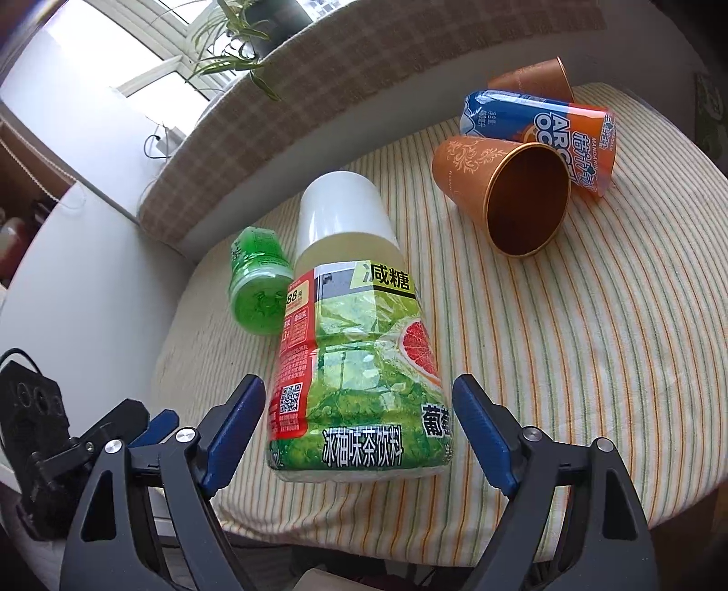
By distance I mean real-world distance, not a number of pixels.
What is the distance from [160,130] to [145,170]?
116 millimetres

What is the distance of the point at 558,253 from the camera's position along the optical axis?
14.3cm

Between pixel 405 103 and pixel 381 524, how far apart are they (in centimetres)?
43.7

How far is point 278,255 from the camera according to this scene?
9.82 inches

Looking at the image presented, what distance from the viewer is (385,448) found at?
3.25 inches

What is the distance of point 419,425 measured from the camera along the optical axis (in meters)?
0.09

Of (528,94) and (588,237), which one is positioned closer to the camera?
(588,237)

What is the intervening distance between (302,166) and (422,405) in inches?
16.17

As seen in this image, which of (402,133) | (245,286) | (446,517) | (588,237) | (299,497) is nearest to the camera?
(446,517)

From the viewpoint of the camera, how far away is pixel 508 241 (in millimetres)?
159

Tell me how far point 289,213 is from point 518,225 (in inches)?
11.83

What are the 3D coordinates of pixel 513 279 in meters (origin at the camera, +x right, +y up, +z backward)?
(0.096, 0.014, -0.156)

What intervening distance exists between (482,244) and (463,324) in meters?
0.06

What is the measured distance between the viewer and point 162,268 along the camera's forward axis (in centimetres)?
53.9

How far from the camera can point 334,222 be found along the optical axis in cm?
16.5

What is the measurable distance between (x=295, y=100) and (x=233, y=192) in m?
0.21

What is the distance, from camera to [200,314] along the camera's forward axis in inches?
15.64

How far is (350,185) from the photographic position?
0.20 meters

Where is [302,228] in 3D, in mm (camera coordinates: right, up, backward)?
(-39, 51, -185)

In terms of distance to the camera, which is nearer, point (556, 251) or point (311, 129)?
point (556, 251)

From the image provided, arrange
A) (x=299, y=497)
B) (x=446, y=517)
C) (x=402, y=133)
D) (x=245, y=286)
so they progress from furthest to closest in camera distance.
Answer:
1. (x=402, y=133)
2. (x=245, y=286)
3. (x=299, y=497)
4. (x=446, y=517)

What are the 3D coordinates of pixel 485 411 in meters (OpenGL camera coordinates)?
(0.043, -0.037, -0.083)

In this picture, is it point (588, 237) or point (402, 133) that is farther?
point (402, 133)
